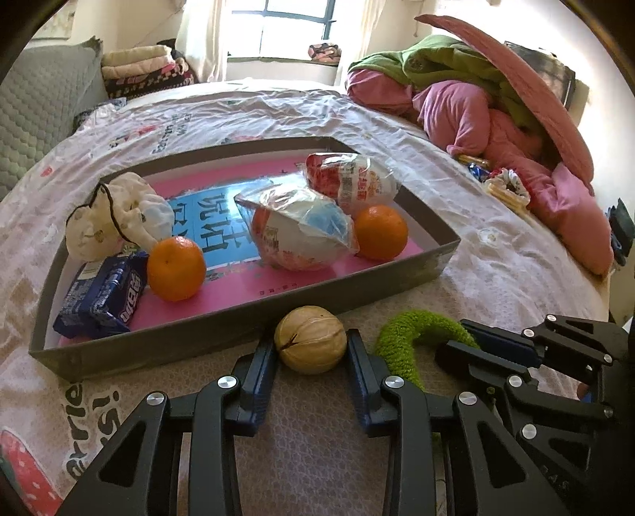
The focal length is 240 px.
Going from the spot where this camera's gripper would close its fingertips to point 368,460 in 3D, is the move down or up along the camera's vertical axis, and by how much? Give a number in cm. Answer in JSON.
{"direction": "down", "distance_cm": 5.2}

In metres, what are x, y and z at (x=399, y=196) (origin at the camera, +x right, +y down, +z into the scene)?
(0.080, -0.071, 0.212)

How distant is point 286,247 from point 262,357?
0.062 metres

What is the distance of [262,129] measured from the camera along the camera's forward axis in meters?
0.385

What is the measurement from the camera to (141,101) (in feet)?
2.534

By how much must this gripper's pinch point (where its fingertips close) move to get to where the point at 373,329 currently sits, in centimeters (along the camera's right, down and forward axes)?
(3.5, -0.1, 0.8)

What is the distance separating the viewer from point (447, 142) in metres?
0.512

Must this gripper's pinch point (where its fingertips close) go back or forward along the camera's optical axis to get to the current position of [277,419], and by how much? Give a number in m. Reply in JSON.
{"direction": "back", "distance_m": 0.033}

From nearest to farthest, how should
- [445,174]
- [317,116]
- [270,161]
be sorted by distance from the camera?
[270,161], [445,174], [317,116]

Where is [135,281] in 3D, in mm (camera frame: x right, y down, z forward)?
(-114, 6, 126)

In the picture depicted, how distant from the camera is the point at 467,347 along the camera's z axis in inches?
4.05

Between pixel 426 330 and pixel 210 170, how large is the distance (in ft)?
0.883

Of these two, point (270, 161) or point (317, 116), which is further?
point (317, 116)

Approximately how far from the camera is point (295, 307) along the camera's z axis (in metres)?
0.119

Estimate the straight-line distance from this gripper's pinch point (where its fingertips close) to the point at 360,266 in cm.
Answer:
6.4

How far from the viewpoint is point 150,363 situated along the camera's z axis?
10.3 centimetres

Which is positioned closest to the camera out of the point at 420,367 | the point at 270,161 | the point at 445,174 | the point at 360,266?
the point at 420,367

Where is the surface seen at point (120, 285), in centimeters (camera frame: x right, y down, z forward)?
(-11.1, 0.7, 10.8)

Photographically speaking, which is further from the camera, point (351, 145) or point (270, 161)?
point (351, 145)

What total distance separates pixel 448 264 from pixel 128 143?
528 millimetres

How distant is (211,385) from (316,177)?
165 mm

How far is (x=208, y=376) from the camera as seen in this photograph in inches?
4.28

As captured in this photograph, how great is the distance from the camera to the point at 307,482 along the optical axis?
78 millimetres

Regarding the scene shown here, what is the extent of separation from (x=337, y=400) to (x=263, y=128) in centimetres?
44.3

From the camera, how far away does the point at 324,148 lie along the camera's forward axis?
294mm

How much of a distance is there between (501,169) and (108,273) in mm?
646

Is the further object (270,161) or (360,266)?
(270,161)
